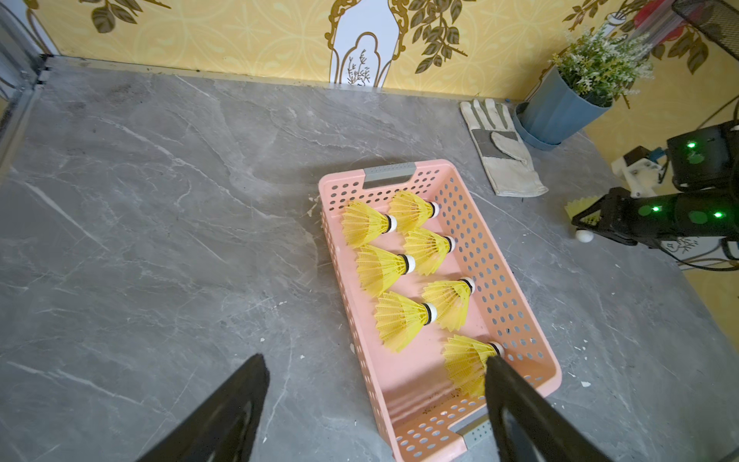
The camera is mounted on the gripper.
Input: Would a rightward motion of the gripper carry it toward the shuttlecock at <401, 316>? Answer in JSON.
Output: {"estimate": true}
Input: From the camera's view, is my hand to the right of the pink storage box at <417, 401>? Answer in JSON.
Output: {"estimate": false}
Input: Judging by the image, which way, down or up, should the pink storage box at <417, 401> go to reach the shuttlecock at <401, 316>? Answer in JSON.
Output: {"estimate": "up"}
